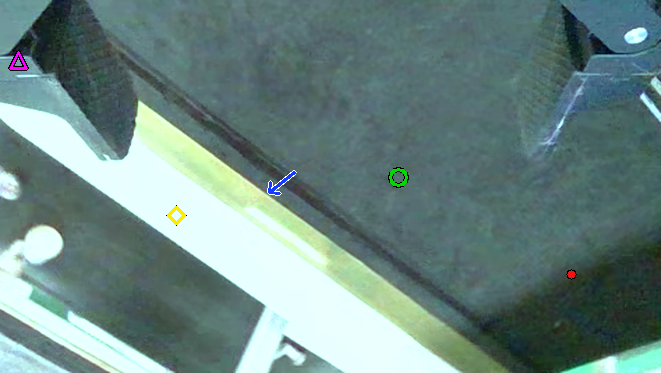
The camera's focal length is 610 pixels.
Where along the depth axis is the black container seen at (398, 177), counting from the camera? It's roughly 464 millimeters from the lens.
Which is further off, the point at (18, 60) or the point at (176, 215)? The point at (176, 215) is farther.
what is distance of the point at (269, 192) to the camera About 507 millimeters from the camera.
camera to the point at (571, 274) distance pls It's about 482 millimeters away.
